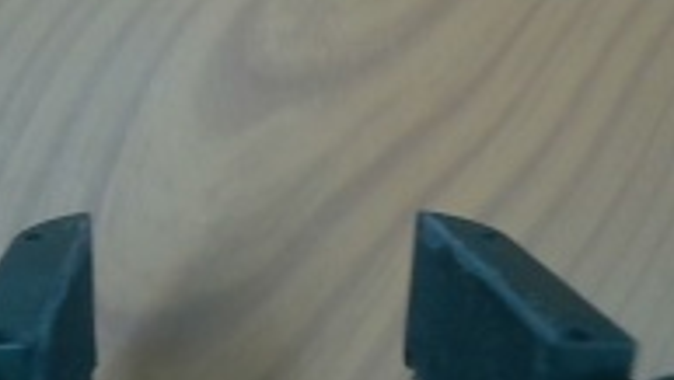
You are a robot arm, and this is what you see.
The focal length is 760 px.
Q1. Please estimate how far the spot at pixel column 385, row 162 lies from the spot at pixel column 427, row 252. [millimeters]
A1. The distance is about 47 millimeters.

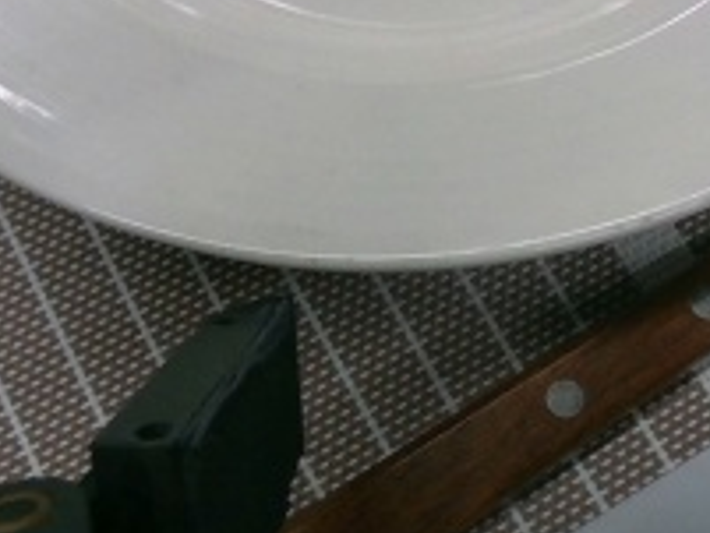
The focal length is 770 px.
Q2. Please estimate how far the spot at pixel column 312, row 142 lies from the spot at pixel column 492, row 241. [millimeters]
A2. The distance is about 28 millimeters.

